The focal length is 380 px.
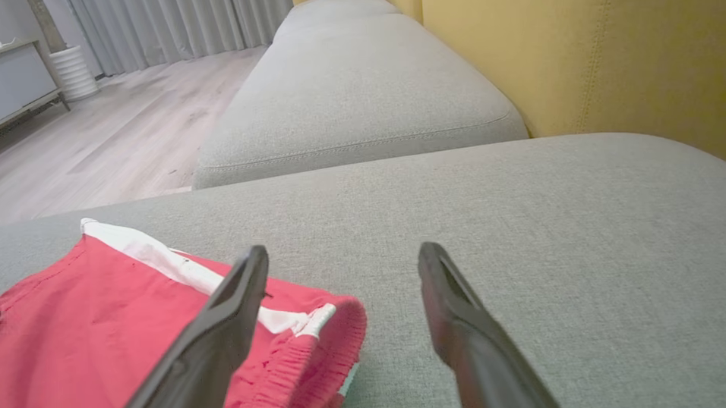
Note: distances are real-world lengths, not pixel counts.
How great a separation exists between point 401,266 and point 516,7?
56.2 centimetres

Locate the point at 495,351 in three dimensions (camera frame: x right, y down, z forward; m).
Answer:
(0.025, 0.028, 0.071)

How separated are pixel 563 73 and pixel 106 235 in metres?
0.583

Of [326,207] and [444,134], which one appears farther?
[444,134]

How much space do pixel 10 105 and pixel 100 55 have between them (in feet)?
5.411

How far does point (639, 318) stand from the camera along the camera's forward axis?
21.6cm

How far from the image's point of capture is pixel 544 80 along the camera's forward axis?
0.574m

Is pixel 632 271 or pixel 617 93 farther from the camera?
pixel 617 93

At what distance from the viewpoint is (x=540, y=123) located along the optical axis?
1.968 ft

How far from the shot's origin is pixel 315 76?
779 millimetres

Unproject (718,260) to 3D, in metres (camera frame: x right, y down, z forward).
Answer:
(0.230, 0.037, 0.247)

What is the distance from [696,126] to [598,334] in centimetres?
45.6

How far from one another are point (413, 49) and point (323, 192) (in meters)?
0.625

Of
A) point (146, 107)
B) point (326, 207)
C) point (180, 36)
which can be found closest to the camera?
point (326, 207)

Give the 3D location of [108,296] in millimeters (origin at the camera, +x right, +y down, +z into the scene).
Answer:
(-186, 67, 256)

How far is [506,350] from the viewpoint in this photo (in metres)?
0.072

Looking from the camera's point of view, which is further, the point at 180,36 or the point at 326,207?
the point at 180,36

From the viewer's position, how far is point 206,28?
3.387 metres

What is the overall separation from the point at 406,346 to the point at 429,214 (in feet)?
0.427

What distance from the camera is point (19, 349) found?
0.700ft

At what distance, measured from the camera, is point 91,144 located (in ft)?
6.090

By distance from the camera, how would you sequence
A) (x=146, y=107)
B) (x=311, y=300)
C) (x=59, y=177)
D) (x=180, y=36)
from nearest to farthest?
(x=311, y=300) < (x=59, y=177) < (x=146, y=107) < (x=180, y=36)

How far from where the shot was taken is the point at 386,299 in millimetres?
241
